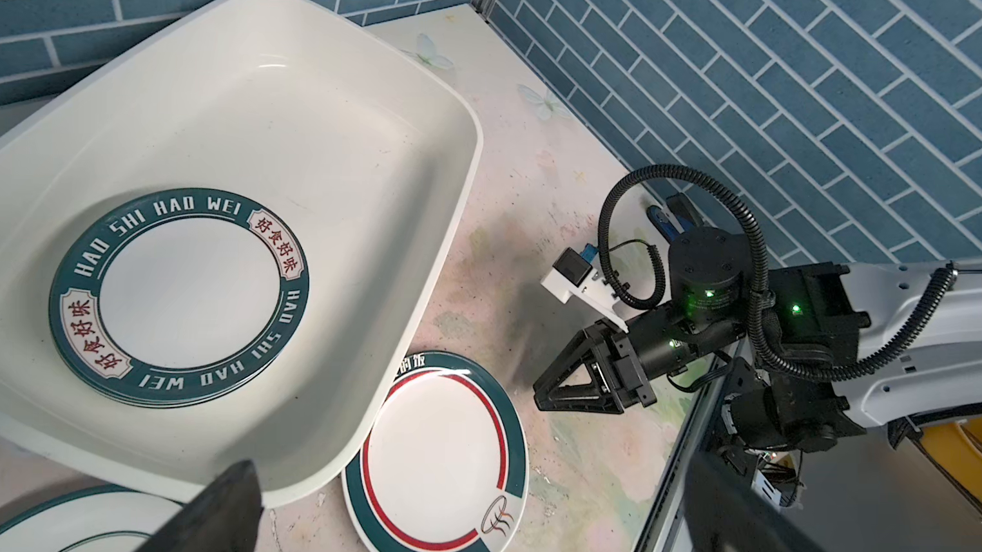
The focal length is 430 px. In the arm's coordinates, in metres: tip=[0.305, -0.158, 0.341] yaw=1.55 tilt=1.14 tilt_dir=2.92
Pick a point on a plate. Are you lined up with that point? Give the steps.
Plate: at (437, 475)
Spot straight below the gripper: (299, 547)
Error right in the image ≈ 0.111 m
Error up in the image ≈ 0.051 m
Image right, in the arm's axes = (cos(yaw), sin(yaw)) = (cos(1.55), sin(1.55)) = (0.021, 1.000)
Image up, in the arm's axes = (-sin(yaw), cos(yaw)) = (-1.000, 0.021)
Move = error right · image right + error up · image up = 0.111 · (0.021, 1.000) + 0.051 · (-1.000, 0.021) = (-0.049, 0.112) m
Target = tip + move = (0.305, -0.158) + (-0.049, 0.112) = (0.256, -0.046) m
Length of the move = √((-0.049)² + 0.112²) = 0.122 m
Lined up (within 0.02 m)? 0.122 ≥ 0.02, so no
